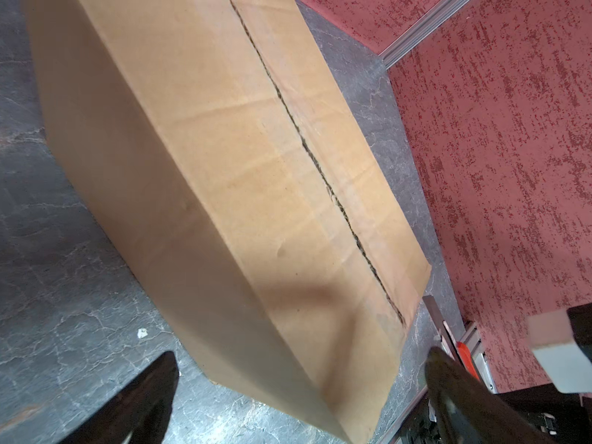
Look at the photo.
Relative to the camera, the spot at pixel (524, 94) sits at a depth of 53 centimetres.
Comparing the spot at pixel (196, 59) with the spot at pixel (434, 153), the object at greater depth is the spot at pixel (434, 153).
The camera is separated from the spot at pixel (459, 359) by 18 centimetres.
